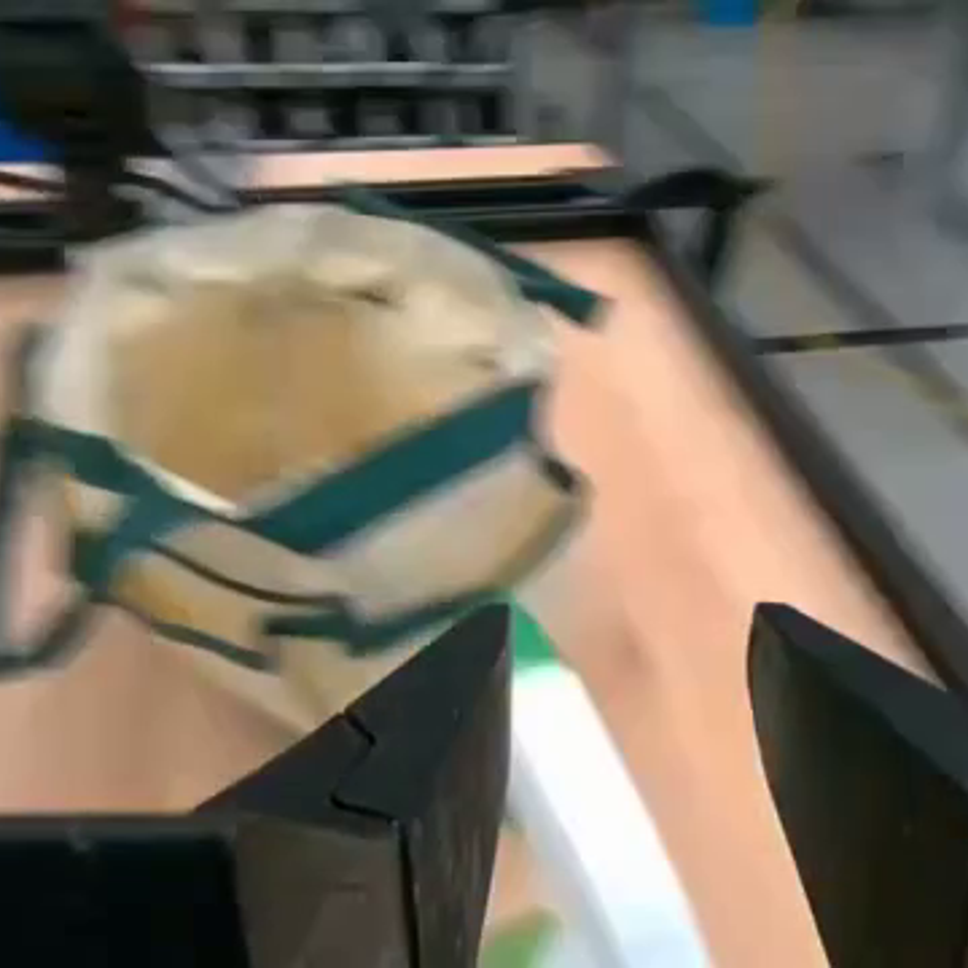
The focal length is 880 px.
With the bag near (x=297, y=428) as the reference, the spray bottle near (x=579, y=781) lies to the right in the picture.
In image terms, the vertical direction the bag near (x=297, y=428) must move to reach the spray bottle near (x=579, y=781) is down.
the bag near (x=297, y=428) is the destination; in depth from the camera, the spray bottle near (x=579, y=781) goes farther
